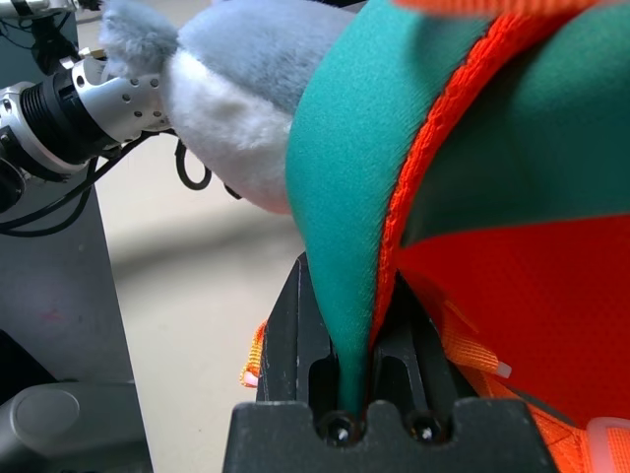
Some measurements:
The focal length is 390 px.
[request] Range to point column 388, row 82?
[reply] Estimated at 7.2 cm.
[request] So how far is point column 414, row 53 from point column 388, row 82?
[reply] Looks like 0.7 cm.
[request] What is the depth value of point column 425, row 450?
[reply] Maybe 5.5 cm.
